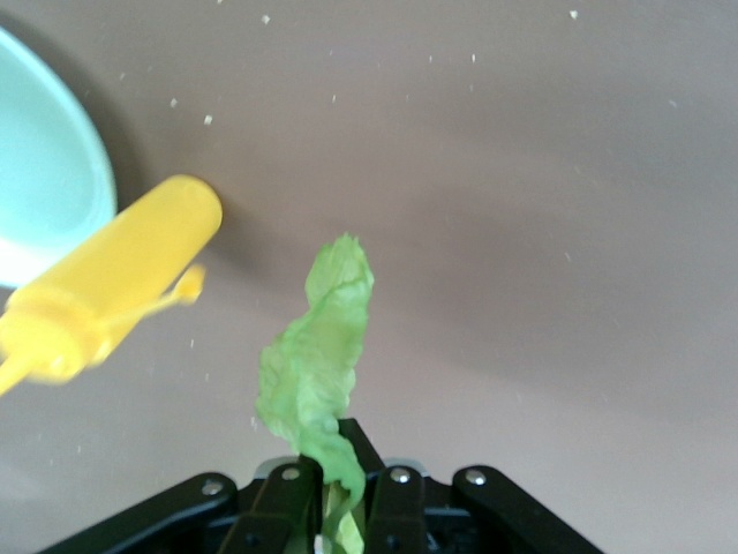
[request] Give me the depth of the lettuce leaf at (317, 369). In millimetres, please. Just the number.
[reply] 145
[request] Please tell me the depth of pixel (551, 360) as seen from the camera. In millimetres, please. Just the number.
[reply] 363
[request] Along the viewing direction, how far away is pixel (654, 317)? In millimetres, please. Just the number.
[reply] 329
[request] Farther one, pixel (694, 375) or pixel (323, 60)?
[reply] pixel (694, 375)
[request] At what distance from the camera does pixel (669, 268) appear? In millimetres, please. Just the number.
[reply] 305
[request] Distance of pixel (490, 338) from the lens? In millimetres, please. Just the number.
[reply] 357
[request] If I'm looking through this camera, how far away is pixel (96, 534)? In millimetres, please. Just the number.
[reply] 93
